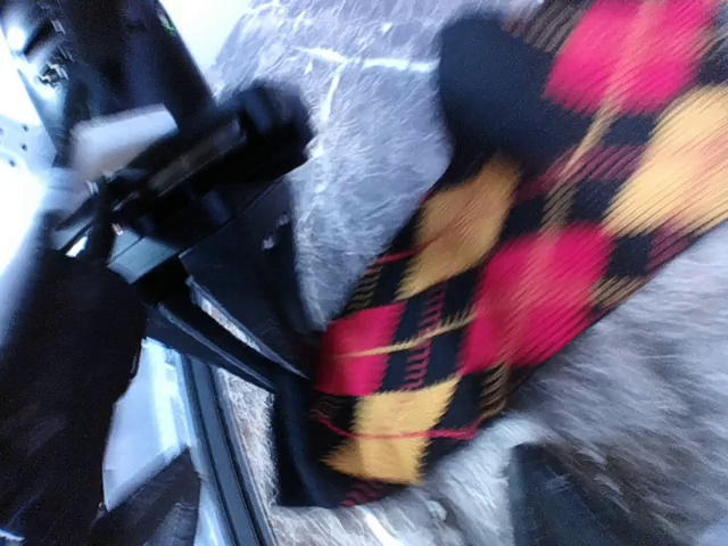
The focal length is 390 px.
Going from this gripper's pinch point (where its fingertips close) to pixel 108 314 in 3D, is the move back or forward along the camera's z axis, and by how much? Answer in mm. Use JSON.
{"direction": "back", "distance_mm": 39}

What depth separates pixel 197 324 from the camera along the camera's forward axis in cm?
11.7

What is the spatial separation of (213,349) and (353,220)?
0.082m

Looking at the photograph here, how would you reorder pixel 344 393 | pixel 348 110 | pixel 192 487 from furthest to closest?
pixel 348 110, pixel 344 393, pixel 192 487

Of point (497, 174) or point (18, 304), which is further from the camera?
point (497, 174)

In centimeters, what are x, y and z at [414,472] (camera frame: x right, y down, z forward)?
(2.0, 6.5, 11.5)

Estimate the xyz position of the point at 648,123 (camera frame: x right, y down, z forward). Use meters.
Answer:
(0.084, -0.043, 0.083)

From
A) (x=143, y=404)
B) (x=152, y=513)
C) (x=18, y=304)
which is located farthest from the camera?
(x=143, y=404)

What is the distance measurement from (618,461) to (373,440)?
0.078m

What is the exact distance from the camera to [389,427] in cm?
12.2

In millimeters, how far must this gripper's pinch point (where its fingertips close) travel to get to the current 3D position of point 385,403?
35

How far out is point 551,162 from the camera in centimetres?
10.4

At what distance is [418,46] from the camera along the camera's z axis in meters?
0.164

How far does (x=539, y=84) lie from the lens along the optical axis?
0.111 m

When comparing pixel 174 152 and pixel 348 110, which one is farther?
pixel 348 110

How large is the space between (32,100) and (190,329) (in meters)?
0.087

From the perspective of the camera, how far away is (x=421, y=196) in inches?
5.66

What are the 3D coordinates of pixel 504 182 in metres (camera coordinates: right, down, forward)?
(0.048, -0.029, 0.115)

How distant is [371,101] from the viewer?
0.180 metres

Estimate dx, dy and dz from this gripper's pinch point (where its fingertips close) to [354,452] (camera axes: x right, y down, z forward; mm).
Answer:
(0, 10, 33)

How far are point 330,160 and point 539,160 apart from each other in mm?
113

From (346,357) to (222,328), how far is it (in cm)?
4.7

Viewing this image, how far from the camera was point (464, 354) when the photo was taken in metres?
0.111

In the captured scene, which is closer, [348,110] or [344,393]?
[344,393]

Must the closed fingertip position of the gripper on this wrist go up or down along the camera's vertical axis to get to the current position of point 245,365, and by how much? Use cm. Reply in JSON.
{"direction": "up", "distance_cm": 2.0}

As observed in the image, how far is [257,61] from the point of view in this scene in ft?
1.052
